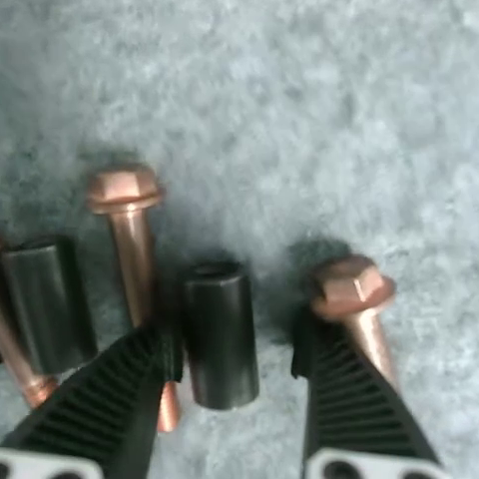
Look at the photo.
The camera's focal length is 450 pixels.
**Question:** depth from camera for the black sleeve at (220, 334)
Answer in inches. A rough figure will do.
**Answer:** About 4 in from the camera.

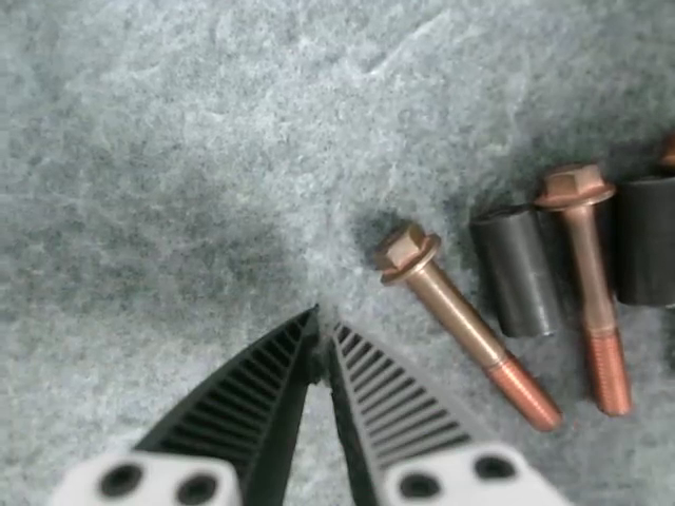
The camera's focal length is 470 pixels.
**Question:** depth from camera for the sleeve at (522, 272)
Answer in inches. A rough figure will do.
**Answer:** About 5 in from the camera.

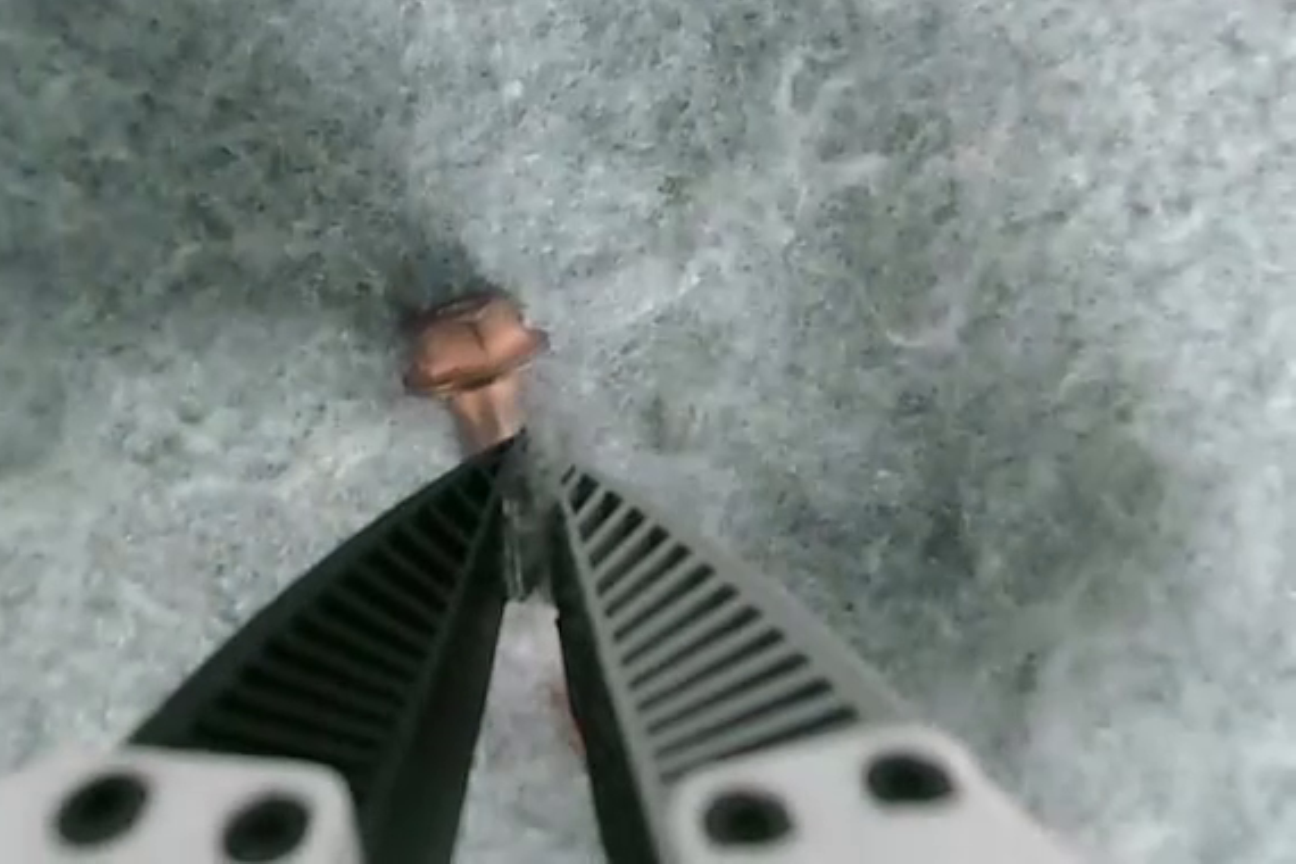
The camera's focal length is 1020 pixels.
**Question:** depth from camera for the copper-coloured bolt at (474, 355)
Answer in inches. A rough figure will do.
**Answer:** About 6 in from the camera.

